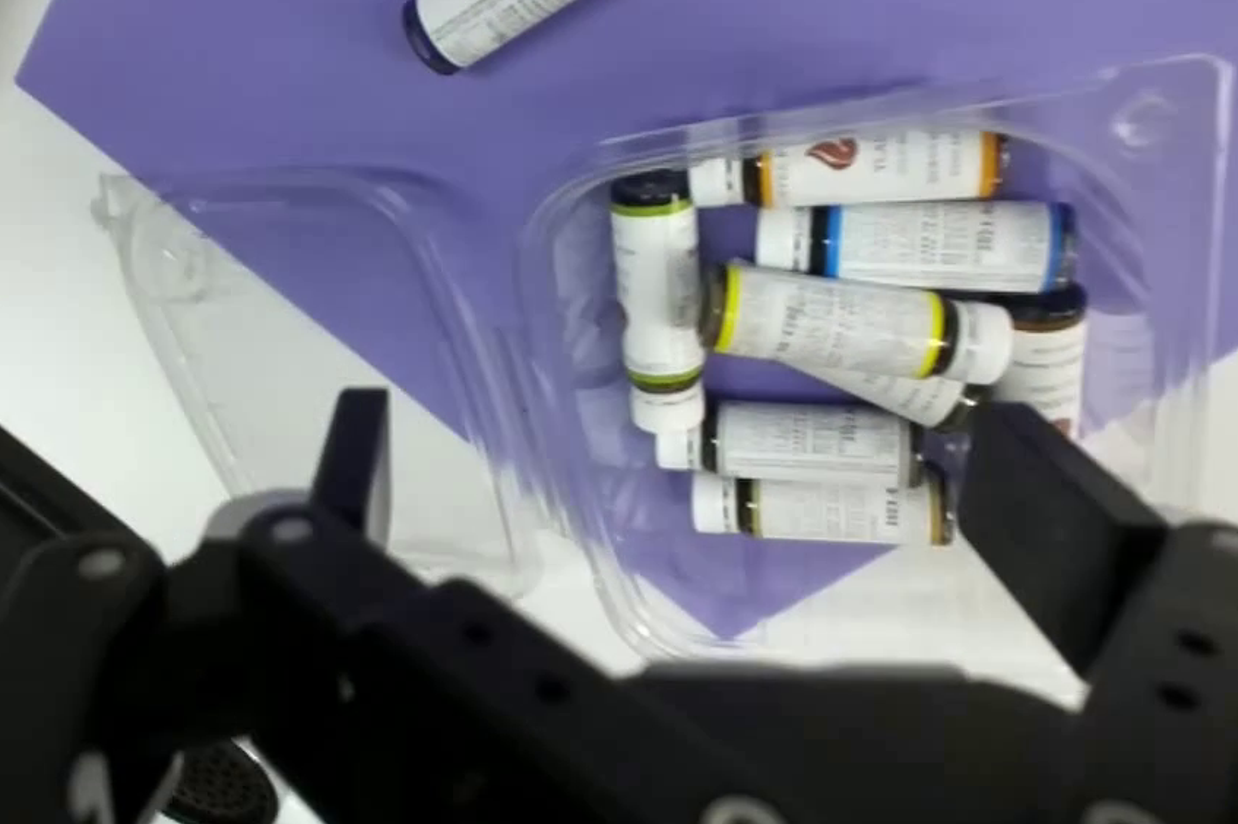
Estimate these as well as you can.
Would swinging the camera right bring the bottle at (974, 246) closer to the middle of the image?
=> Yes.
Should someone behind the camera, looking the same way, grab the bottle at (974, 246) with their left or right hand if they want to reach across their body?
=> Left.
